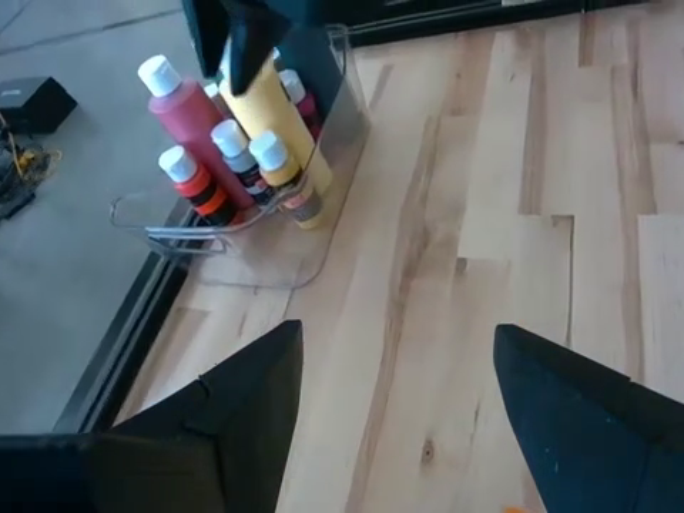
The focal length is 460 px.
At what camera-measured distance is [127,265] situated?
6.221ft

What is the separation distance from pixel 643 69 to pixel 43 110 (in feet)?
10.468

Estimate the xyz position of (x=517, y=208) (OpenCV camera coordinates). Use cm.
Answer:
(14.8, -4.0, 38.2)

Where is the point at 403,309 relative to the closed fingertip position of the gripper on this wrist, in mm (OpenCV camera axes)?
(36, 23, 259)

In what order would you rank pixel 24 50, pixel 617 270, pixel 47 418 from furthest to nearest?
pixel 24 50 → pixel 47 418 → pixel 617 270

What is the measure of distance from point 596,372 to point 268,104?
356mm

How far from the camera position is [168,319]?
0.454m

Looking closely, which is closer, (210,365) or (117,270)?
(210,365)

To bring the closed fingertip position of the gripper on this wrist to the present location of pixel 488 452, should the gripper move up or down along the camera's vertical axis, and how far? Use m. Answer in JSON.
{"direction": "down", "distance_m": 0.104}

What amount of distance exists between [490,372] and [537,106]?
0.887 feet

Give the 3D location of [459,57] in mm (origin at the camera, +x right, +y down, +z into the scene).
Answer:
(134, -226, 522)

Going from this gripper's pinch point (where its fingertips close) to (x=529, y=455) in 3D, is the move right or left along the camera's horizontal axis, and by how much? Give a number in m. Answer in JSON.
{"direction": "right", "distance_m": 0.023}

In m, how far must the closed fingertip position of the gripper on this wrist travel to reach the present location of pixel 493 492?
0.221

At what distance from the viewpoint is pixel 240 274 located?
453 mm

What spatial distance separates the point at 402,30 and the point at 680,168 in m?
0.364

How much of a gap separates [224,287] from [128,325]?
0.316 feet

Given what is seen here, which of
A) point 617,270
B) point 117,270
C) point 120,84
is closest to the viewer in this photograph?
point 617,270

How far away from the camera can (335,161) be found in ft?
1.584

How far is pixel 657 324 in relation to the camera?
29.4cm

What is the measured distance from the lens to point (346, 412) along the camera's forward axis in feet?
1.105

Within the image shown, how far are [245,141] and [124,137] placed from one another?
7.826 feet

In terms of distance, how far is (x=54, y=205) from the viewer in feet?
7.707

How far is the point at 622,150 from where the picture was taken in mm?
378

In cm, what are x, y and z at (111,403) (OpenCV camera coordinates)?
(-20.2, 13.0, 40.9)

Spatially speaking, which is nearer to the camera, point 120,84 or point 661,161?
point 661,161

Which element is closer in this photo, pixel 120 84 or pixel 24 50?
pixel 120 84

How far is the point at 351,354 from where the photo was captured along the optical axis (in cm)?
36.2
